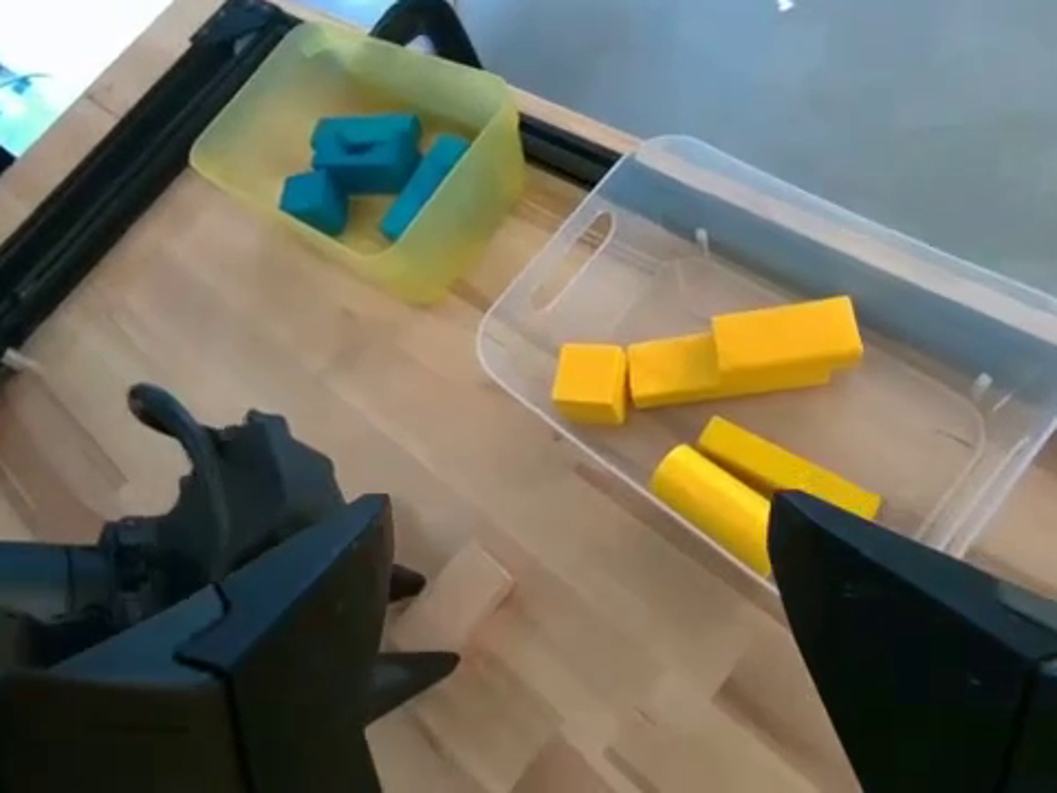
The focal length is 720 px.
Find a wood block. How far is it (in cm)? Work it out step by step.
Position in the image: (470, 587)
Edges: (427, 588), (475, 627)
Apparent span = √((475 − 427)² + (627 − 588)²) = 62 px
Physical span ≈ 3.0 cm
Distance from the camera = focal length × physical span / apparent span = 720 × 3.0 / 62 = 34.8 cm
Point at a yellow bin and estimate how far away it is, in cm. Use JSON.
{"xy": [338, 73], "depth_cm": 50.7}
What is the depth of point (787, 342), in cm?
32.2
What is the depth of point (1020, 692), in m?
0.059
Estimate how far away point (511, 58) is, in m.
1.725
